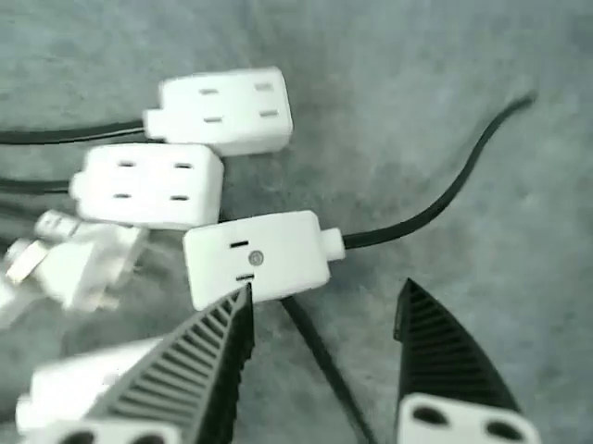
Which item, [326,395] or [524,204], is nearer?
[326,395]

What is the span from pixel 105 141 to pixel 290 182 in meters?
0.078

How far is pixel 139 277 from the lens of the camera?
0.165 meters

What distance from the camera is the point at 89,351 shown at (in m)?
0.159

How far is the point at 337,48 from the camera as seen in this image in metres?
0.192

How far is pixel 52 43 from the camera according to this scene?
0.180 metres

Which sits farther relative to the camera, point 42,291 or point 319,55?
point 319,55

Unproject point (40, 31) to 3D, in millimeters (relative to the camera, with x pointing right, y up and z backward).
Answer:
(-110, 83, -181)

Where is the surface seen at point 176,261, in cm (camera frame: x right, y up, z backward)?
(-4.7, -1.5, -16.8)

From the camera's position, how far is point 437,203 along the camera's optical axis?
182 millimetres

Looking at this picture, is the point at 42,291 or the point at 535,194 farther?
the point at 535,194

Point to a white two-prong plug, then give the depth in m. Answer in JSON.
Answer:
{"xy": [69, 260], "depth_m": 0.141}

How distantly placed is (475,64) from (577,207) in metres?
0.080

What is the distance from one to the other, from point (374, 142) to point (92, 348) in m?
0.142

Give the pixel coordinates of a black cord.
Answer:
(439, 205)

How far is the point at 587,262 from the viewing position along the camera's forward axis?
0.183 m

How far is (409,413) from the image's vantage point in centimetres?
7.4

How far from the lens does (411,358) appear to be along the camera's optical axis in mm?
90

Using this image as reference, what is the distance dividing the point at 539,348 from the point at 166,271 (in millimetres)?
156
